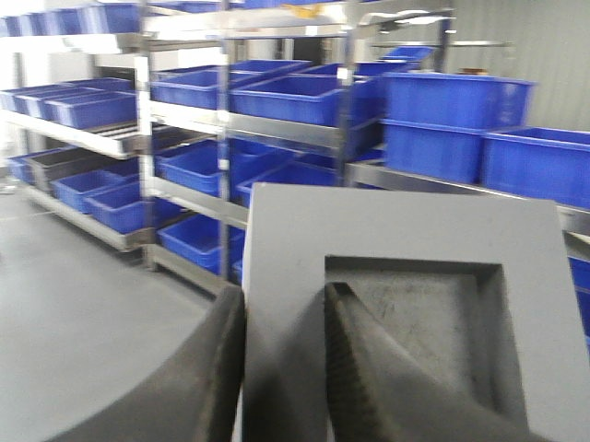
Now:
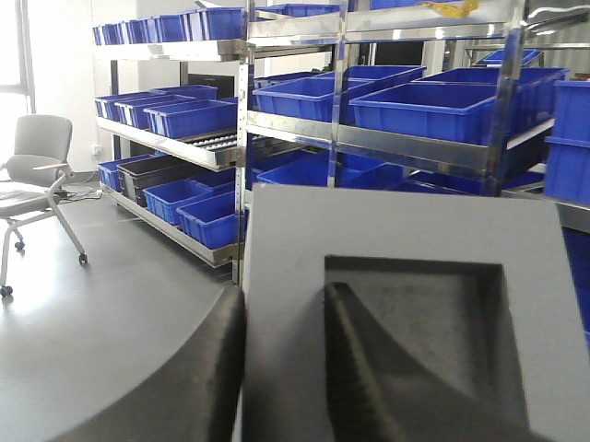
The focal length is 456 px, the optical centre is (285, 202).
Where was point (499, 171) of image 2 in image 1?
[347, 148]
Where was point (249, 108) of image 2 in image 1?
[151, 98]
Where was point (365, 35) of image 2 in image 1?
[241, 32]
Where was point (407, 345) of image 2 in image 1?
moved
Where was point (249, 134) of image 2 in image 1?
[152, 124]
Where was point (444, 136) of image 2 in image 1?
[307, 120]
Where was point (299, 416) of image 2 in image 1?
moved
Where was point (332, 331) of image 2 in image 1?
on the gripper
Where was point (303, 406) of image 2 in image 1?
moved
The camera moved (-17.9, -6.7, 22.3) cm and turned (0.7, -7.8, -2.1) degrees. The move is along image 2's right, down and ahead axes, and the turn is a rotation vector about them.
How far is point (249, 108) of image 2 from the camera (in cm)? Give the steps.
Same point in image 1: (151, 98)
Lens distortion: small
Corrected for the turn = (151, 98) rotated by (-0.7, 7.8, 2.1) degrees = (220, 103)
Disparity in x = 220 − 249 = -29 px
Pixels from centre = 220 − 285 = -65 px
Depth = (focal length × move right − pixels from centre × move ahead) ÷ disparity = (456 × (-17.9) − (-65) × 22.3) ÷ (-29) = (-8162.4 − (-1449.5)) ÷ (-29) = -6712.9 ÷ (-29) = 231.5 cm
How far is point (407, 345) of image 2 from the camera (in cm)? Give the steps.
Same point in image 1: it moved, so can't triangulate
Depth by eye ≈ 12.3 cm
